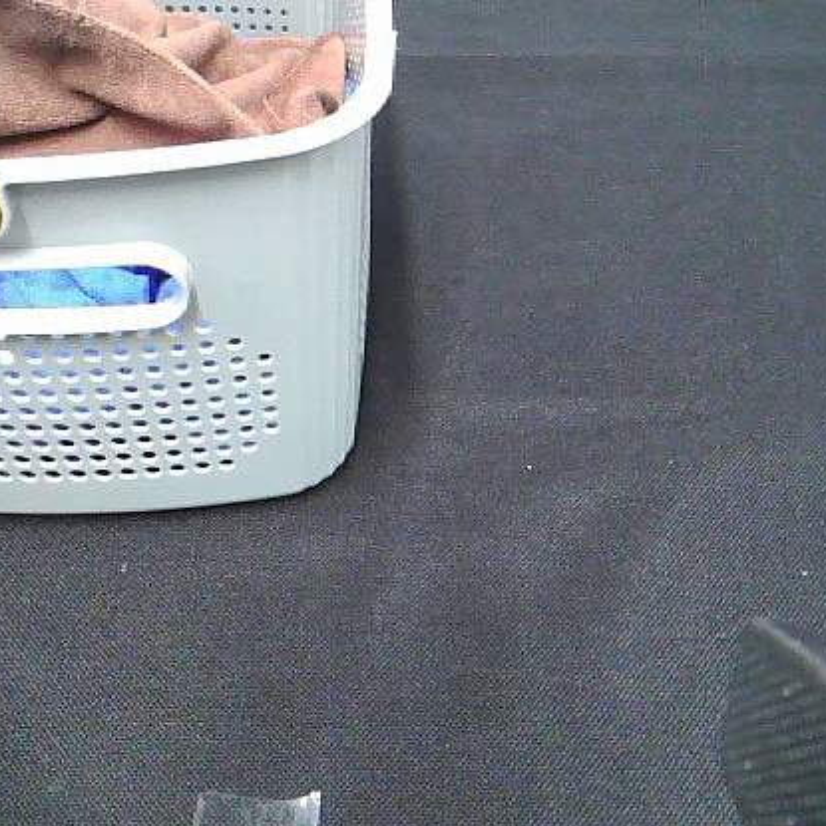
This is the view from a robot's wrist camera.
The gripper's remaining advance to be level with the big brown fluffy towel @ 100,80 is 387 millimeters.
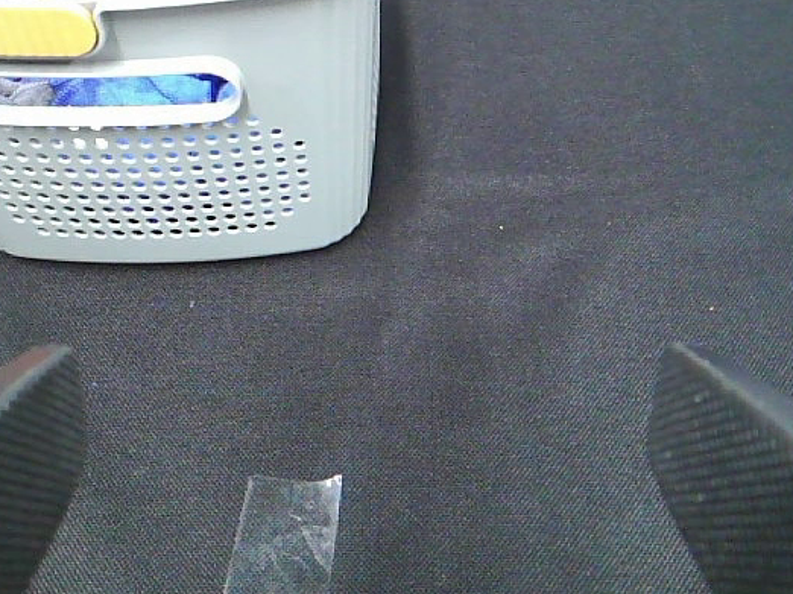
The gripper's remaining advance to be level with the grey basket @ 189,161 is 248 millimeters.
